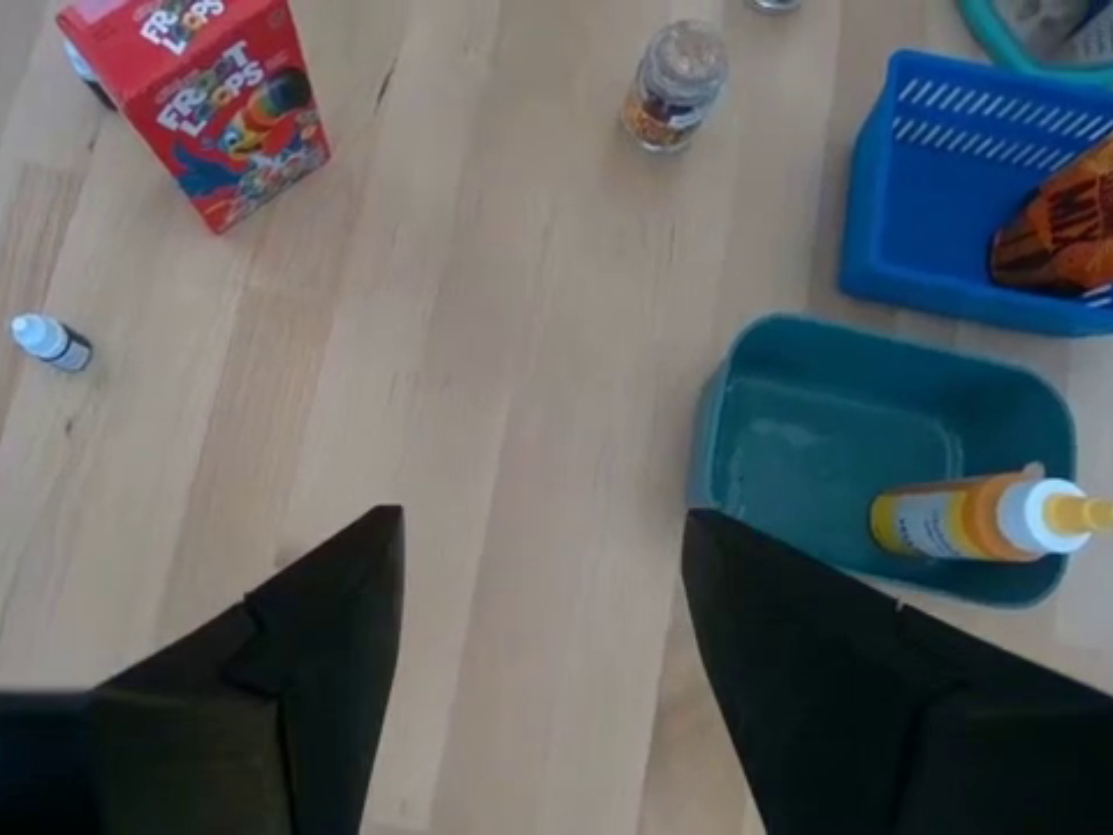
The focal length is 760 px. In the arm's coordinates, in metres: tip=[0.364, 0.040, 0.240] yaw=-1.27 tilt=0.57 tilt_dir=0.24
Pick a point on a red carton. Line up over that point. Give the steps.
Red carton: at (193, 59)
Spot straight below the gripper: (484, 564)
Gap right in the picture ≈ -0.108 m
Gap up in the picture ≈ 0.175 m
Picture right, in the arm's axes = (cos(yaw), sin(yaw)) = (cos(-1.27), sin(-1.27)) = (0.296, -0.955)
Picture up, in the arm's axes = (-sin(yaw), cos(yaw)) = (0.955, 0.296)
Move = gap right * picture right + gap up * picture up = -0.108 * (0.296, -0.955) + 0.175 * (0.955, 0.296) = (0.135, 0.155) m
Target = tip + move = (0.364, 0.040) + (0.135, 0.155) = (0.499, 0.195) m
Distance to move = sqrt(0.135^2 + 0.155^2) = 0.206 m
Lined up to begin with (within 0.02 m)? 0.206 >= 0.02, so no
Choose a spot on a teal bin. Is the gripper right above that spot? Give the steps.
Teal bin: at (847, 414)
Spot straight below the gripper: (484, 564)
Gap right in the picture ≈ 0.182 m
Gap up in the picture ≈ 0.072 m
Picture right, in the arm's axes = (cos(yaw), sin(yaw)) = (cos(-1.27), sin(-1.27)) = (0.296, -0.955)
Picture up, in the arm's axes = (-sin(yaw), cos(yaw)) = (0.955, 0.296)
Move = gap right * picture right + gap up * picture up = 0.182 * (0.296, -0.955) + 0.072 * (0.955, 0.296) = (0.123, -0.152) m
Target = tip + move = (0.364, 0.040) + (0.123, -0.152) = (0.487, -0.112) m
Distance to move = sqrt(0.123^2 + (-0.152)^2) = 0.196 m
Lined up (within 0.02 m)? 0.196 >= 0.02, so no
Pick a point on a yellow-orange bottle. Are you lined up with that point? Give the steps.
Yellow-orange bottle: at (1012, 518)
Spot straight below the gripper: (484, 564)
Gap right in the picture ≈ 0.194 m
Gap up in the picture ≈ 0.014 m
Picture right, in the arm's axes = (cos(yaw), sin(yaw)) = (cos(-1.27), sin(-1.27)) = (0.296, -0.955)
Picture up, in the arm's axes = (-sin(yaw), cos(yaw)) = (0.955, 0.296)
Move = gap right * picture right + gap up * picture up = 0.194 * (0.296, -0.955) + 0.014 * (0.955, 0.296) = (0.071, -0.181) m
Target = tip + move = (0.364, 0.040) + (0.071, -0.181) = (0.435, -0.141) m
Distance to move = sqrt(0.071^2 + (-0.181)^2) = 0.194 m
Lined up (within 0.02 m)? 0.194 >= 0.02, so no
